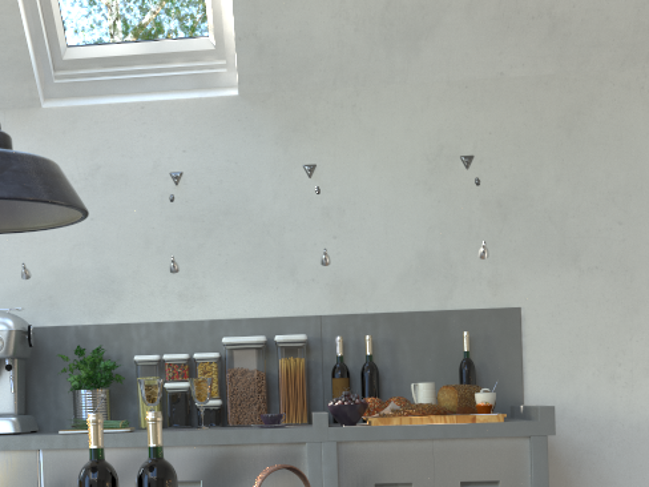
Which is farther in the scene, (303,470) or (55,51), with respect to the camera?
(55,51)

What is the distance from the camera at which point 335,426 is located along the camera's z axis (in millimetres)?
4130

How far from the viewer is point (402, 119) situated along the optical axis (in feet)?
15.7

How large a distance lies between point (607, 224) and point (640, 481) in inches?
39.1

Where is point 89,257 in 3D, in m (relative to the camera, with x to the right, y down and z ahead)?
(-0.94, 0.05, 4.68)

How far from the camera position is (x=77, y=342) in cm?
463

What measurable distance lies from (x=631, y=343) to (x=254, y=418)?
1.47 m

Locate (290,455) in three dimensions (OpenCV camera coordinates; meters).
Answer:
(-0.11, 0.74, 4.06)

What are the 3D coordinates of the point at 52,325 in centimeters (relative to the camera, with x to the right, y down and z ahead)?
(-109, 32, 465)

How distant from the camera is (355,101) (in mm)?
4780

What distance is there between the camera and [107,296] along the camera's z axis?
4666 millimetres

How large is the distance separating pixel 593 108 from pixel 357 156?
907 mm

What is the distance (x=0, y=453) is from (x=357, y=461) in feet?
4.20

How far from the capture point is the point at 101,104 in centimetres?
477

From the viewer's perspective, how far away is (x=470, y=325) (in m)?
4.67

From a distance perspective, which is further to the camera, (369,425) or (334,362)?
(334,362)

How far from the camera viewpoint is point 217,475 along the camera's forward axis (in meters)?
4.05

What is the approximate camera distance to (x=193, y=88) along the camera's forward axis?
484 cm

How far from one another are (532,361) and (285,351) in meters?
0.96

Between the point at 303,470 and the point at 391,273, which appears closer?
the point at 303,470

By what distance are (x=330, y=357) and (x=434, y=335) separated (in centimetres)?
41
